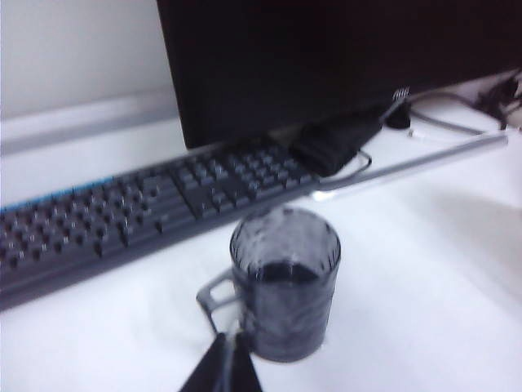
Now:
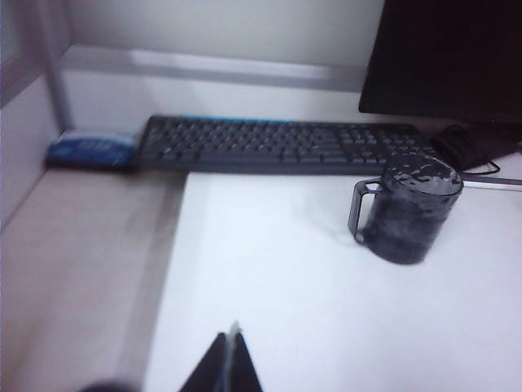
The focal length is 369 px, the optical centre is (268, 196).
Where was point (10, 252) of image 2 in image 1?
out of view
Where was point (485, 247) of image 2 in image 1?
[388, 281]
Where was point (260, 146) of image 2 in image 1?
[64, 240]
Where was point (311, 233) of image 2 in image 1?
[167, 363]
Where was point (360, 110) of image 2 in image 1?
[187, 146]
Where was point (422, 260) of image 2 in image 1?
[323, 341]
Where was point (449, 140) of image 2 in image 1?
[309, 145]
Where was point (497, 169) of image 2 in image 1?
[368, 160]
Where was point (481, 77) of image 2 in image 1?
[318, 67]
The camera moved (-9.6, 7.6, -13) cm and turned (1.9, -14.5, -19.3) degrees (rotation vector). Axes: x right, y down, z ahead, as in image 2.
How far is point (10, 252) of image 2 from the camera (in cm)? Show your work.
In image 1: out of view, so can't triangulate
Depth by eye: about 42.6 cm
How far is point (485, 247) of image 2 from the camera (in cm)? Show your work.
In image 1: (388, 281)
Lens distortion: small
With the camera's turn undone = (388, 281) rotated by (-1.9, 14.5, 19.3) degrees = (459, 361)
Shift in y = 361 - 247 = 114 px
Pixels from centre = 361 - 196 = 165 px
Depth = (focal length * move down - pixels from centre * move ahead) / shift = (369 * 7.6 - 165 * (-13)) / 114 = (2804.4 - (-2145)) / 114 = 4949.4 / 114 = 43.4 cm
